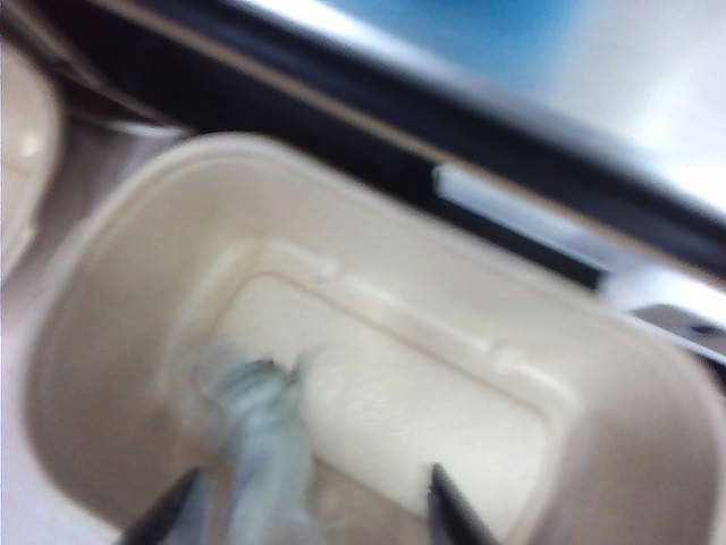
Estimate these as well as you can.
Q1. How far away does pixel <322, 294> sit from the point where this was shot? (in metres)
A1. 0.190 m

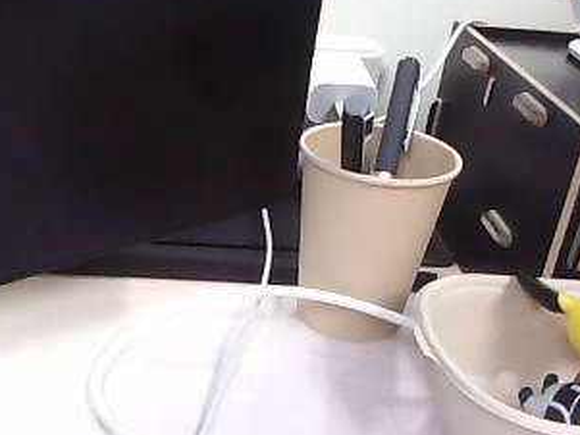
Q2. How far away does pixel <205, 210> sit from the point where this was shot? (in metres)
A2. 0.428 m

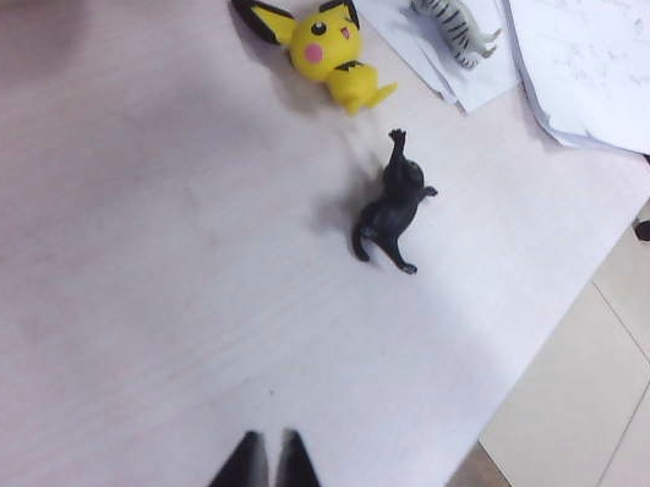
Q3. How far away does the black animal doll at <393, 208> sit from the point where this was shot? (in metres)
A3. 0.237 m

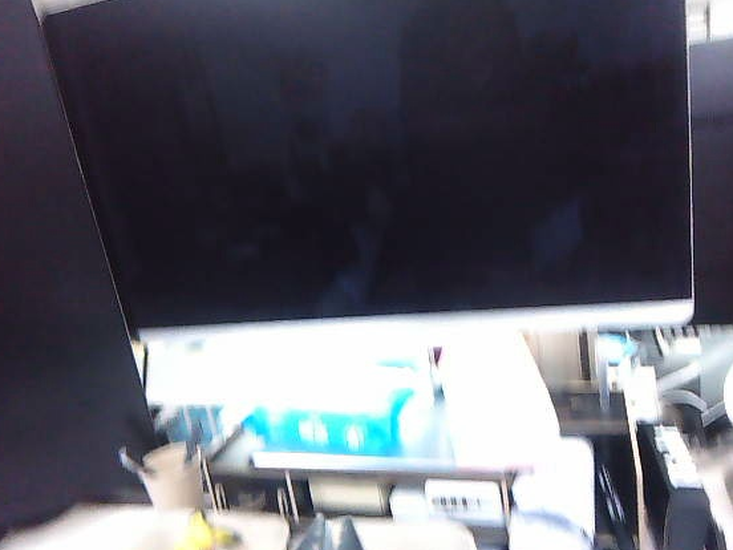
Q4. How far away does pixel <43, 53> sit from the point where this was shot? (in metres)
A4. 0.686 m

